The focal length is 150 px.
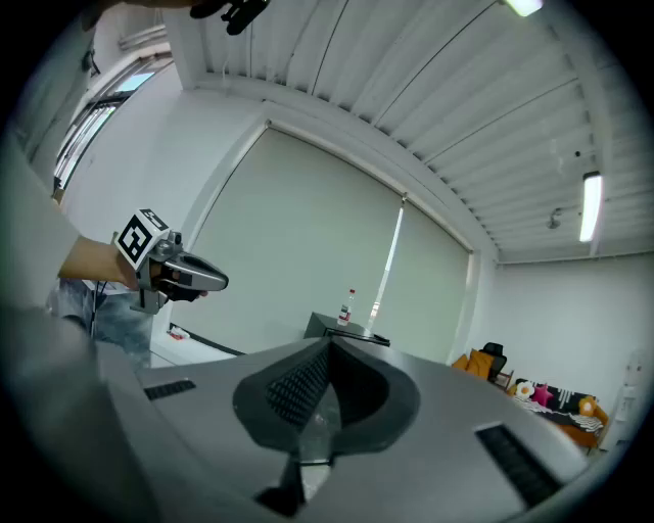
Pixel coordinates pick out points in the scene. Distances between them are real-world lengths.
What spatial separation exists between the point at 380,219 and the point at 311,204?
0.754 meters

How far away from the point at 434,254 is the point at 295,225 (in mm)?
1793

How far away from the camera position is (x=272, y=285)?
1.213 meters

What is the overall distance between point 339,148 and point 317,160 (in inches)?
11.04

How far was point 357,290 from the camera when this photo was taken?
1.445 m

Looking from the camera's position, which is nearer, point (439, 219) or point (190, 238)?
point (190, 238)

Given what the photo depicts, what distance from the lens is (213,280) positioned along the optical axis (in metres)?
0.196

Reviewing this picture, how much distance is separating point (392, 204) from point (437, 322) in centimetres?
167.7

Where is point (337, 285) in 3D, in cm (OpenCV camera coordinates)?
(6.4, 21.6, 138.8)

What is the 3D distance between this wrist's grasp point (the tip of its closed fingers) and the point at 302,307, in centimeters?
124.7

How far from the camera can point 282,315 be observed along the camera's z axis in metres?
1.226

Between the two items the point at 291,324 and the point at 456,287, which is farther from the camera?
the point at 456,287

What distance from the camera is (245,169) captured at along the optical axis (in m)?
1.173

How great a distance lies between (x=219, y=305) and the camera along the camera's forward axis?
1064 millimetres

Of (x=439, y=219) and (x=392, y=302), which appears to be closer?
(x=392, y=302)

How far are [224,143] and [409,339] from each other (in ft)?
8.890

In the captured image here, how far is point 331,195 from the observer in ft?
4.664

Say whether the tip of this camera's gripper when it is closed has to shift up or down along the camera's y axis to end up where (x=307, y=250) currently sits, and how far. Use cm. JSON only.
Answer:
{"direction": "up", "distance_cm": 14.8}

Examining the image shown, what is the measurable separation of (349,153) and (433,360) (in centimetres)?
287.1

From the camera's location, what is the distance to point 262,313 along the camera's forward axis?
3.853 feet

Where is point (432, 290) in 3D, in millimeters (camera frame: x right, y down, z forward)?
(1330, 377, 1782)

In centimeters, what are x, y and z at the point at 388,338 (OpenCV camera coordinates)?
(63.5, 84.2, 152.8)

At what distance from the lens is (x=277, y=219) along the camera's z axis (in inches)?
49.22

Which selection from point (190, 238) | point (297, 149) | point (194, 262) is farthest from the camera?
point (297, 149)

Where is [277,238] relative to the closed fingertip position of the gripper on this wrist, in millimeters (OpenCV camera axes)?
(-439, -248, 1137)

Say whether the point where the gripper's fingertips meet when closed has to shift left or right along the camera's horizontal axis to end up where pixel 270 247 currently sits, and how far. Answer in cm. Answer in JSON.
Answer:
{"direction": "left", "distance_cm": 49.2}

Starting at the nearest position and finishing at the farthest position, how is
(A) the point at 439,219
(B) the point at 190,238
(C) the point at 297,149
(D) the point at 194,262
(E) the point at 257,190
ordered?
(D) the point at 194,262 → (B) the point at 190,238 → (E) the point at 257,190 → (C) the point at 297,149 → (A) the point at 439,219
